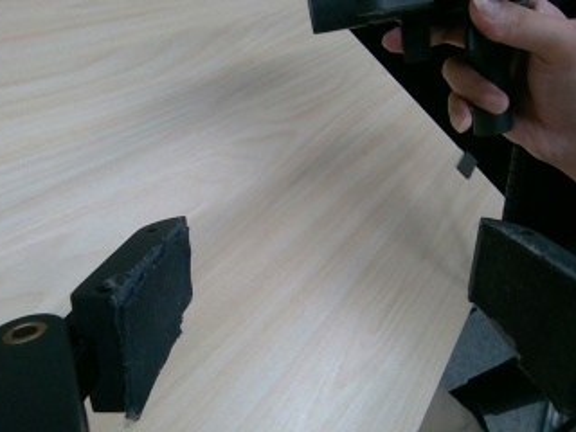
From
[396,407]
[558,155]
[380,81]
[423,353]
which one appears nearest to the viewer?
[558,155]

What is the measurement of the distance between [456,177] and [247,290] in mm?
310

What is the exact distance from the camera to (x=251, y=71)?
14.89 inches

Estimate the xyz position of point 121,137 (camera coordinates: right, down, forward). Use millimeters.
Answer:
(-119, -56, 282)

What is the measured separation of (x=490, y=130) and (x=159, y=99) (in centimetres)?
24.6

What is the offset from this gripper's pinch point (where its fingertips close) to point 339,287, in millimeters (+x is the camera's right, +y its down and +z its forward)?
(28, 49, 196)

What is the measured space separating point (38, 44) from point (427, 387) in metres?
0.389

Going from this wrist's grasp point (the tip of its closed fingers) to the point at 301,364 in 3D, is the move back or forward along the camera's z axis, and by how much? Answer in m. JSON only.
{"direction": "forward", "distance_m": 0.152}

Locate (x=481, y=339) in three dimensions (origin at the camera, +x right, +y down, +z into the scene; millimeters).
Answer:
(597, 381, 1186)

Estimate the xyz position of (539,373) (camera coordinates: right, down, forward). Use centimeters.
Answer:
(5.0, 3.2, 7.7)

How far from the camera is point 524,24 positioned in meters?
0.206

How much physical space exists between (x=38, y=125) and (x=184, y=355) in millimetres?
177

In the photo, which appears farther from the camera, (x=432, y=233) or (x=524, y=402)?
(x=524, y=402)

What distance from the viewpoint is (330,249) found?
12.66 inches

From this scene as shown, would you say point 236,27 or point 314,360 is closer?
point 314,360

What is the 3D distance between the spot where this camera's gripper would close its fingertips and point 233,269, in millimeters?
172

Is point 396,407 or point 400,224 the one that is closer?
point 396,407

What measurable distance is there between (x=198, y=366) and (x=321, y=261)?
4.85 inches

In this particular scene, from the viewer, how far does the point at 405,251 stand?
362 millimetres

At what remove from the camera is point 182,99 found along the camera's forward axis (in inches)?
12.75

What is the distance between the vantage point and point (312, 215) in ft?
1.082

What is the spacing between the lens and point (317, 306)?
291 mm

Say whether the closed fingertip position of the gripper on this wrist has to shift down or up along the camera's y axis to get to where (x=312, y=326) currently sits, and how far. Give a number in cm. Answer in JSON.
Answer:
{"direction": "down", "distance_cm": 7.3}

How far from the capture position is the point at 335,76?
439 mm

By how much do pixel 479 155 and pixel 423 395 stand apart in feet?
1.138

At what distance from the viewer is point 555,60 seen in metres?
0.216

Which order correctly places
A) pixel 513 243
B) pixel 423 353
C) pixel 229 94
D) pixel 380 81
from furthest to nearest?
1. pixel 380 81
2. pixel 229 94
3. pixel 423 353
4. pixel 513 243
